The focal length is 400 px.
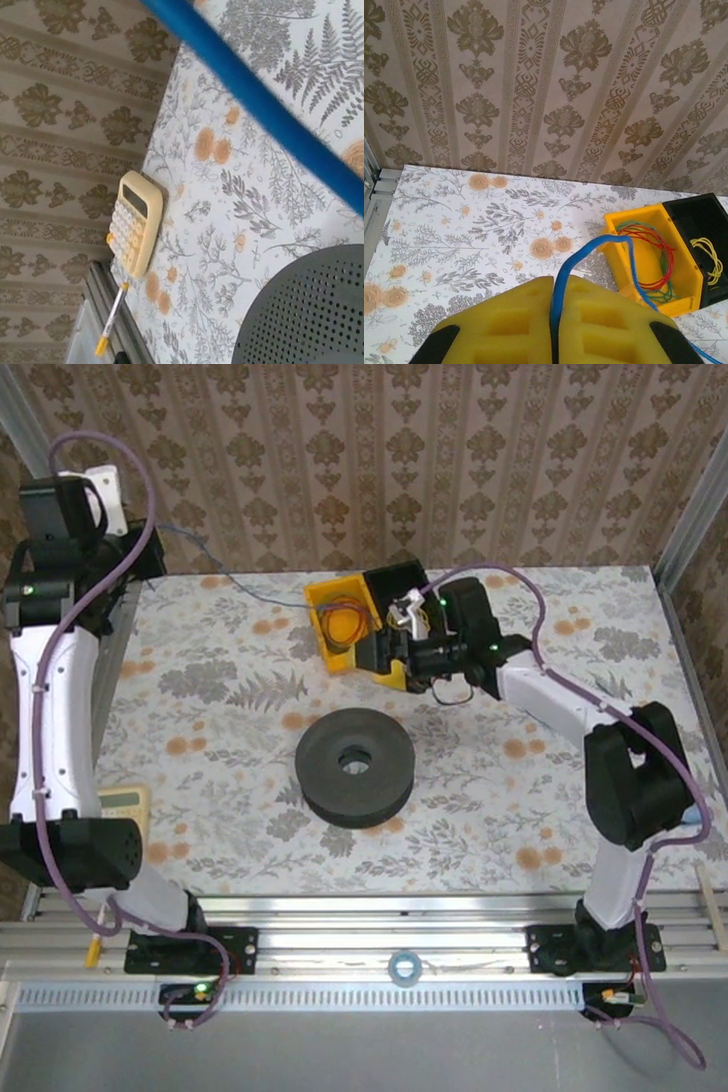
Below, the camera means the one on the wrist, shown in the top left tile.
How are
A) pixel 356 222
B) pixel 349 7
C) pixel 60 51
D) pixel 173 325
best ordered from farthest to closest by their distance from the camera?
pixel 60 51 → pixel 173 325 → pixel 349 7 → pixel 356 222

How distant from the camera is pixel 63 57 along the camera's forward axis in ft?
1.977

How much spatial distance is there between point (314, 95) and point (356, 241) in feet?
0.425

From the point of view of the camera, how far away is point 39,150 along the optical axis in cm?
64.1

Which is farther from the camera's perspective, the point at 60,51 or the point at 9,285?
the point at 9,285

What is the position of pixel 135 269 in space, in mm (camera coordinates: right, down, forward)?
(-64, 120, 542)

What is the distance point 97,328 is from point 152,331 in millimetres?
203

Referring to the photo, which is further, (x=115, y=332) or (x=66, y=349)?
(x=66, y=349)

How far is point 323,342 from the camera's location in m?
0.215

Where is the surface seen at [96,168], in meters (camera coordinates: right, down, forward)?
(-0.148, -0.022, 0.692)

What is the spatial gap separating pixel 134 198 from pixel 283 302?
35.4 cm

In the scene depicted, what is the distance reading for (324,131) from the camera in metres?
0.329

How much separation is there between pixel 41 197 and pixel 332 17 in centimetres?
51.4

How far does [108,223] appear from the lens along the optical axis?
29.26 inches

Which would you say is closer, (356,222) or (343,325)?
(343,325)

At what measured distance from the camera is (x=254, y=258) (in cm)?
37.3

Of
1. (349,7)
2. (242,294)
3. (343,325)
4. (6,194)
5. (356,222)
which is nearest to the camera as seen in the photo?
(343,325)

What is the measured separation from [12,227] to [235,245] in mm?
435

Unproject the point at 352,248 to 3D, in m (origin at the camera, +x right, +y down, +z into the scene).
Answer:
(0.088, 0.035, 0.211)

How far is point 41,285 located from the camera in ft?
2.412

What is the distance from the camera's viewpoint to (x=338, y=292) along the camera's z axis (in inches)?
8.35

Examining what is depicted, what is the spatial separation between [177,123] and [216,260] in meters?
0.206

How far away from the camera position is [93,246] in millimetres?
748
